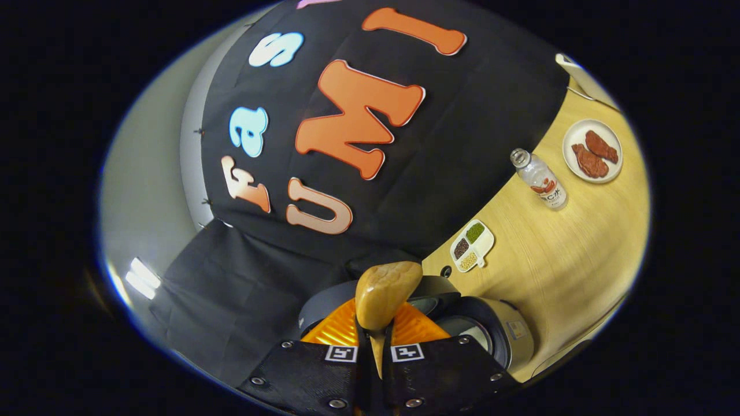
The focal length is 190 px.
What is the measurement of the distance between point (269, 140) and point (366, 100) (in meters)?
0.36

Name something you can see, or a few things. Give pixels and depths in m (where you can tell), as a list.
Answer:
- small divided dish (473, 245): 0.524 m
- cooker (491, 332)

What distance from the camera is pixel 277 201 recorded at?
728mm

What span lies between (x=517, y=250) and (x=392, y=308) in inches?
17.57

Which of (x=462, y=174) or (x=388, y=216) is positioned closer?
(x=462, y=174)

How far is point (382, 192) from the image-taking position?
61.2 cm

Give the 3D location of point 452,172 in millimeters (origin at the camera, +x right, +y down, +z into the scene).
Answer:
(250, -136, 519)

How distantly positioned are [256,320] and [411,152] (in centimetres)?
114.1

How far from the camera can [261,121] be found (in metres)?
0.49

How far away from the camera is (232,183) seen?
69.9cm

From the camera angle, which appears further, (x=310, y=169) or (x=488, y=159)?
(x=310, y=169)

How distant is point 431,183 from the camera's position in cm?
56.0

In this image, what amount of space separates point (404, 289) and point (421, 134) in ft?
1.59

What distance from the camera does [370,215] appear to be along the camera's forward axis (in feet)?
2.29

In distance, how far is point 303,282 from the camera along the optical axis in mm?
815

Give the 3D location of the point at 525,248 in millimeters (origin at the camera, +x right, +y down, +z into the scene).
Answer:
(375, 102, 326)

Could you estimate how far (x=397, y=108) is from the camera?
0.42m

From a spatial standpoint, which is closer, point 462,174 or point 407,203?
point 462,174
